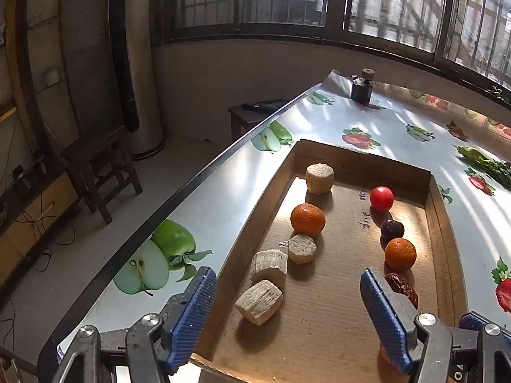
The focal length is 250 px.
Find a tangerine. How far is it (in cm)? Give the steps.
Pixel: (306, 217)
Edges: (290, 215), (324, 223)
Size in pixels = sqrt((324 - 290)^2 + (223 - 215)^2) = 35 px
Actual size: about 3.4 cm
Distance from the camera = focal length * actual size / size in pixels = 250 * 3.4 / 35 = 24.3 cm
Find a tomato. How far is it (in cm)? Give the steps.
Pixel: (381, 197)
Edges: (381, 186), (381, 212)
Size in pixels = 212 - 186 = 26 px
Actual size: about 3.0 cm
Distance from the camera = focal length * actual size / size in pixels = 250 * 3.0 / 26 = 28.8 cm
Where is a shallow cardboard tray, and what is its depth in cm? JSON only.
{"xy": [315, 351], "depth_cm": 16.3}
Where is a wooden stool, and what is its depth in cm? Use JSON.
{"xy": [107, 142], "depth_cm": 102.5}
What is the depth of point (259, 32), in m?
1.25
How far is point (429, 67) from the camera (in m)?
0.96
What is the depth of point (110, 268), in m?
0.19
